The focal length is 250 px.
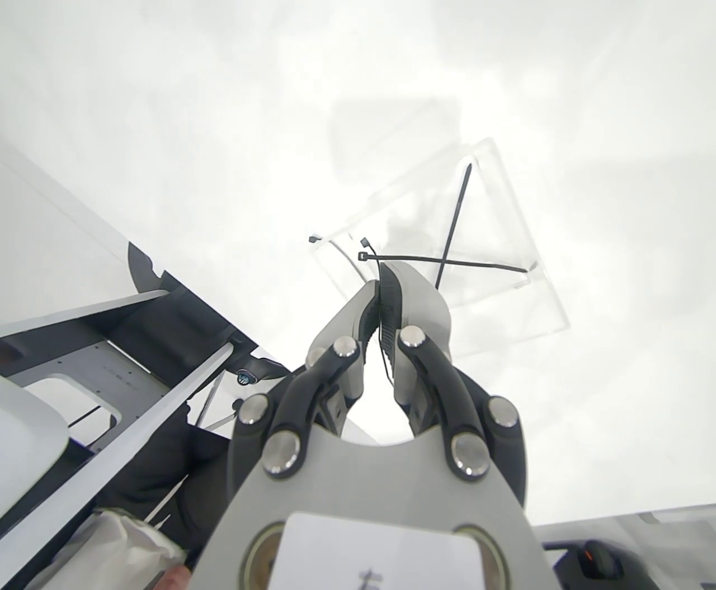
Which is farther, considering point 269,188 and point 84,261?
point 84,261

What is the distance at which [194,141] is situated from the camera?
160 millimetres

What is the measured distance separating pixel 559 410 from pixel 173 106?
33.9 centimetres

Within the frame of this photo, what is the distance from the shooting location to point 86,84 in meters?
0.158

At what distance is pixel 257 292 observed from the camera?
0.671ft

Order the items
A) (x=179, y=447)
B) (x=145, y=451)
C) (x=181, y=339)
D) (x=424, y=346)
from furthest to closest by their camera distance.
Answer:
(x=179, y=447)
(x=145, y=451)
(x=181, y=339)
(x=424, y=346)

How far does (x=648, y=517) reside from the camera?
3.824ft

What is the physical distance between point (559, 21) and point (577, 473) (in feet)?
1.034

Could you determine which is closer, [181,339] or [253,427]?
[253,427]

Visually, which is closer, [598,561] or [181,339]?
[181,339]

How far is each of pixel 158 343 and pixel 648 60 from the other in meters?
0.788

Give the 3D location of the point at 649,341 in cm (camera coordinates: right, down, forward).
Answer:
(16.6, 4.0, 15.3)

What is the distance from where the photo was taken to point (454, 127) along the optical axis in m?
0.126

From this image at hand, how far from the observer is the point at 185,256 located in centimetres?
20.3

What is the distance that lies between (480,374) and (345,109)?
203 mm

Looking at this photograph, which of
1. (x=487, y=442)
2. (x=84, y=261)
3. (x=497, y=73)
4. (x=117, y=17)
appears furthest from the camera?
(x=84, y=261)

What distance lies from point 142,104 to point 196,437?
1120mm

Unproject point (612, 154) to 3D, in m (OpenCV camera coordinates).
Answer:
(0.110, -0.057, 0.117)

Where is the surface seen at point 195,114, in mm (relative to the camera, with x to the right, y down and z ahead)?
(-113, -99, 153)

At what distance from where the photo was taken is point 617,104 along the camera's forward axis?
109 mm

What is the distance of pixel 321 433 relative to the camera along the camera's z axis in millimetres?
63

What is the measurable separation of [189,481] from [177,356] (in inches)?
20.48

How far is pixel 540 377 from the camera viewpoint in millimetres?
183
